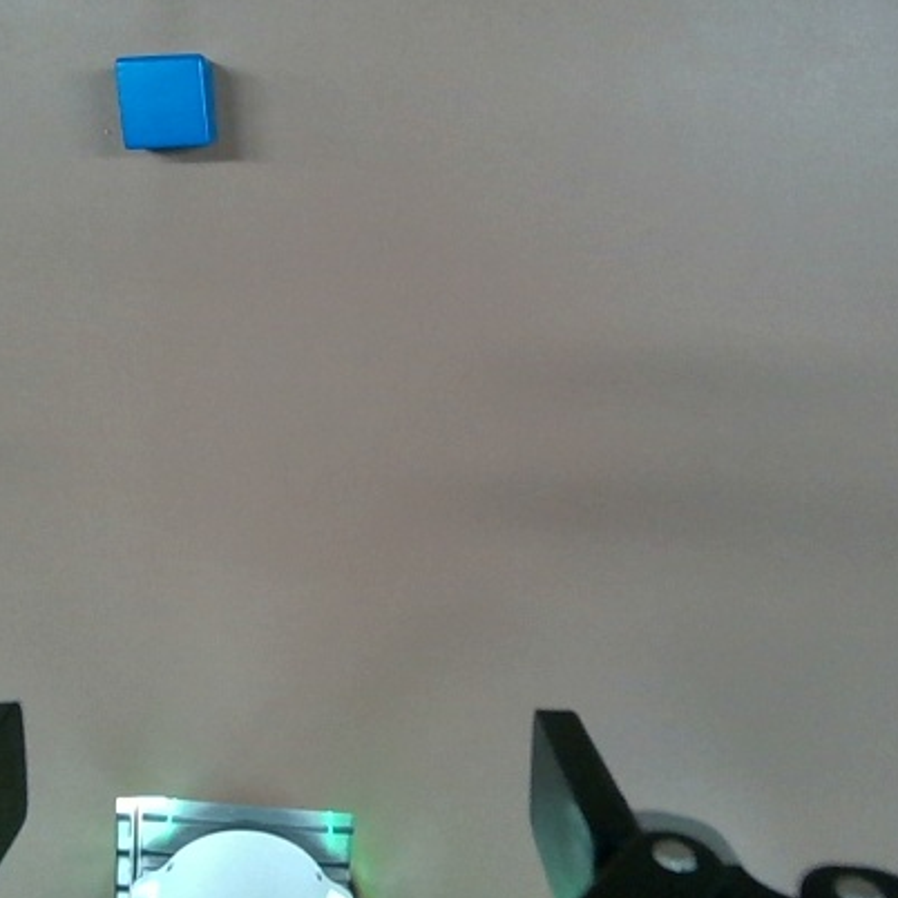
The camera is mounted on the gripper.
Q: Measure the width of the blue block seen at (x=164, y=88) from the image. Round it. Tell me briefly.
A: Close to 5 centimetres.
